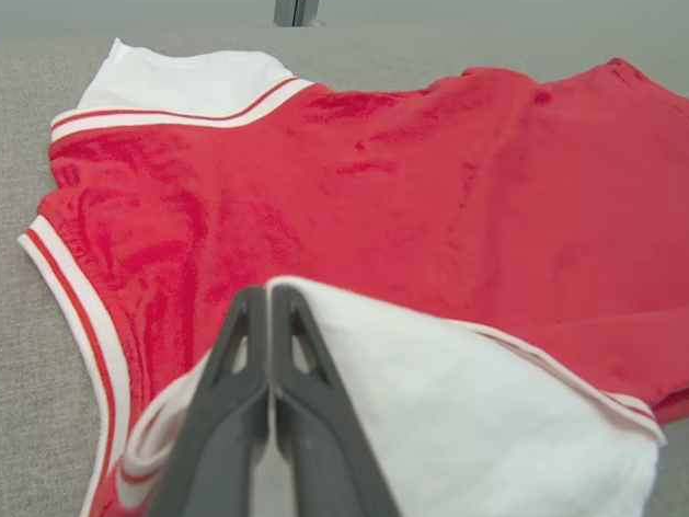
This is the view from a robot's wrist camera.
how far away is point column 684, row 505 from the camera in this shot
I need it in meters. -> Somewhere near 0.214 m.
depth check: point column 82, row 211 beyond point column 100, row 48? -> no
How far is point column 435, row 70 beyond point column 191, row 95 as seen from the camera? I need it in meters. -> The gap is 0.092 m.
